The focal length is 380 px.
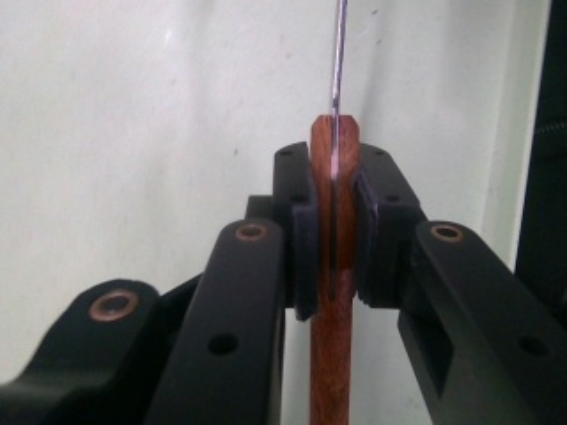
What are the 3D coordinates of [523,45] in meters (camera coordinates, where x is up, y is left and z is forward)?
(0.079, -0.113, 0.174)

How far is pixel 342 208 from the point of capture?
90mm

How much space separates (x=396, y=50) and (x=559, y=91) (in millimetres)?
78

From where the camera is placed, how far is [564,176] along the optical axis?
0.551 feet

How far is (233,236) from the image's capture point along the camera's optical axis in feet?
0.25

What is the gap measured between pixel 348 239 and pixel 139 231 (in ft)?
0.31

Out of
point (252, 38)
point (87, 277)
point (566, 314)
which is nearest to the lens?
point (566, 314)

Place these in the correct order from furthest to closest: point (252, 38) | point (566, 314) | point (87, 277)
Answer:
point (252, 38)
point (87, 277)
point (566, 314)

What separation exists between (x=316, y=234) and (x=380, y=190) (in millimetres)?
18

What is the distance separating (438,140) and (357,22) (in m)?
0.07

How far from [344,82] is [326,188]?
9.4 cm

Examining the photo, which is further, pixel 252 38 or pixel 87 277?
pixel 252 38

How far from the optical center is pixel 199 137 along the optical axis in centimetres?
15.9

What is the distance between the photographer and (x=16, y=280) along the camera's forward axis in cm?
14.5

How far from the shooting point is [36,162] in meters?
0.15

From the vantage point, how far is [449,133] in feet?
0.55

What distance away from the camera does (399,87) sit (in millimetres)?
169

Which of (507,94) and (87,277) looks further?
(507,94)

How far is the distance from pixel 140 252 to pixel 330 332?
89 mm

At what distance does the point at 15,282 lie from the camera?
0.476 ft

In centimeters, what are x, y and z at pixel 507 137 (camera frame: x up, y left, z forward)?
(3.4, -10.1, 16.7)

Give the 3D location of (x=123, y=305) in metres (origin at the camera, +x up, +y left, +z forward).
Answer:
(-0.015, 0.026, 0.064)
